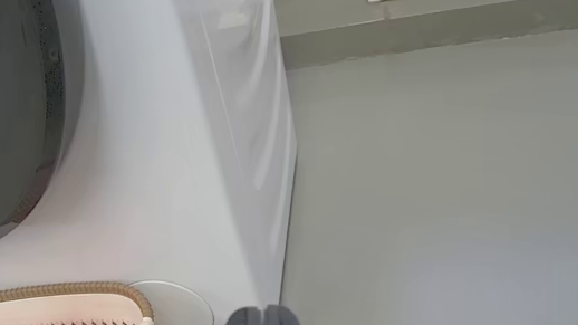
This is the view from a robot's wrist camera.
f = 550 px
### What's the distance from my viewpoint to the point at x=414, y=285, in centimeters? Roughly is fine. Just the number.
67

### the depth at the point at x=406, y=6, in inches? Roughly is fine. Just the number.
49

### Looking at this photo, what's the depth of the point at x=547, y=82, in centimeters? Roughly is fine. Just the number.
105

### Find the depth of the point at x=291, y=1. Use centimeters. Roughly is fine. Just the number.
141

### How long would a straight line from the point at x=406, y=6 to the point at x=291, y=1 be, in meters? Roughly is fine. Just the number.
0.29

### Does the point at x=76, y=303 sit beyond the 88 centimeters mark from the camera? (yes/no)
no

